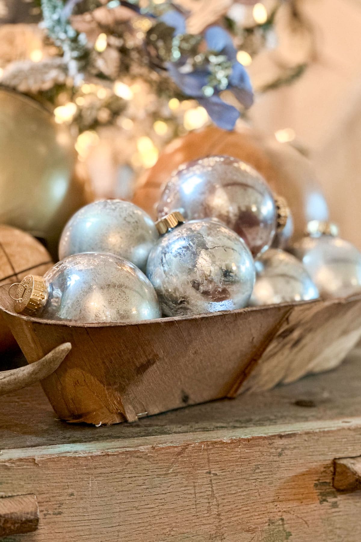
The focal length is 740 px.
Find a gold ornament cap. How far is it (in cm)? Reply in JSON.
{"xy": [29, 295], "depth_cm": 39.1}
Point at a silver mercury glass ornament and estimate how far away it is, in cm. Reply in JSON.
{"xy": [88, 291], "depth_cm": 39.8}
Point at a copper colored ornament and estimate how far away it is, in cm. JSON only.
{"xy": [251, 152], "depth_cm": 62.2}
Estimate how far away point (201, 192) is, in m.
0.49
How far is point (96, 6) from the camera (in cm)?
62.3
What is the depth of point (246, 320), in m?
0.45
